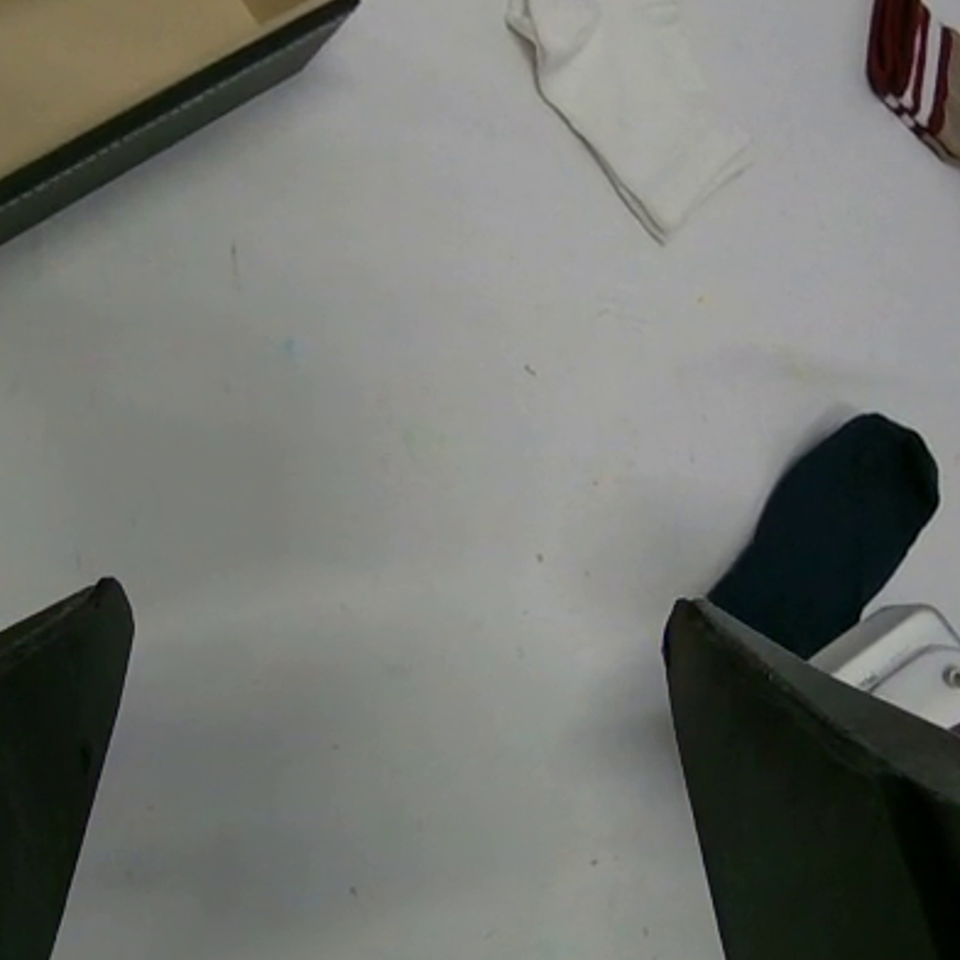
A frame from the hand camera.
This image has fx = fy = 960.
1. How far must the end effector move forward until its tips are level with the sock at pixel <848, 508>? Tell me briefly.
About 8.6 inches along the axis.
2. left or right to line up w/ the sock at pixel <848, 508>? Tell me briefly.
Confirmed: right.
